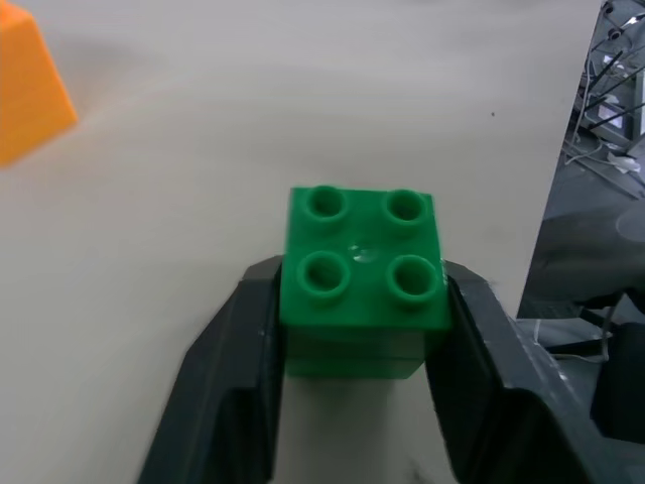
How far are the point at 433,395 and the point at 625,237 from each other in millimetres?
392

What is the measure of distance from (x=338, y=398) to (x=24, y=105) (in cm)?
13.2

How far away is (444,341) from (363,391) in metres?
0.03

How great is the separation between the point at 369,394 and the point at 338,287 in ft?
0.12

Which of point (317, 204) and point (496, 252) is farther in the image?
point (496, 252)

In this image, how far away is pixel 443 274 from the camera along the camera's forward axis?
76 millimetres

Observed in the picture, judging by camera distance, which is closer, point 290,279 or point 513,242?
point 290,279

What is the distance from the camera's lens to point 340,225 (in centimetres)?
7.9

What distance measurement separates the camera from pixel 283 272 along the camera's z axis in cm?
7.5

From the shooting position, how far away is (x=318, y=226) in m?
0.08

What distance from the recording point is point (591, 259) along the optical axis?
390 millimetres

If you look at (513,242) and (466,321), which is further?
(513,242)

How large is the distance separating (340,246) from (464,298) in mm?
25

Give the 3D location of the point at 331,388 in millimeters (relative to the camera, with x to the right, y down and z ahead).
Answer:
(2, 34, 93)

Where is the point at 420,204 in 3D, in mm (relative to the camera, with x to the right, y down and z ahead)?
(20, -8, 80)

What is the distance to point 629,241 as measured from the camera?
1.198ft

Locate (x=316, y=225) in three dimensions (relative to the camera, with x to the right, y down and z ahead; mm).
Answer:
(-1, -3, 78)

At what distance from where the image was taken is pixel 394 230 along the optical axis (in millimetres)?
79

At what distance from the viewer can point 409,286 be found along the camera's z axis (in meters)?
0.08

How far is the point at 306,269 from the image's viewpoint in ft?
0.24
